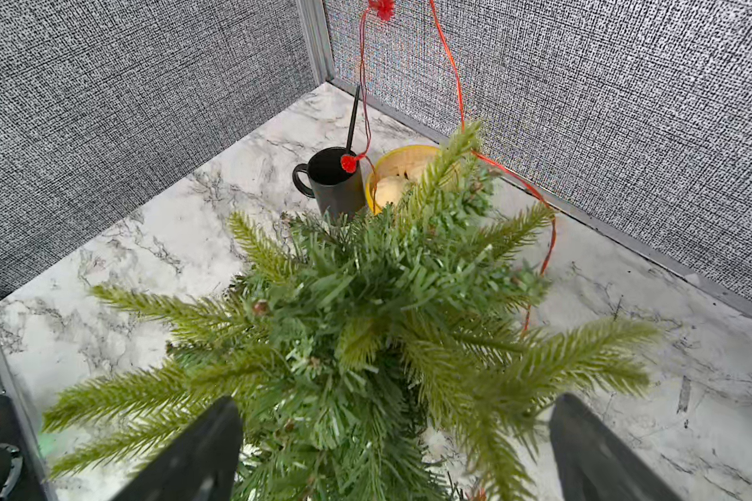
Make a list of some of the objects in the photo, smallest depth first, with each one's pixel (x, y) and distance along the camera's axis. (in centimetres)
- dark gray mug: [337, 192], 56.5 cm
- yellow bowl: [401, 160], 64.1 cm

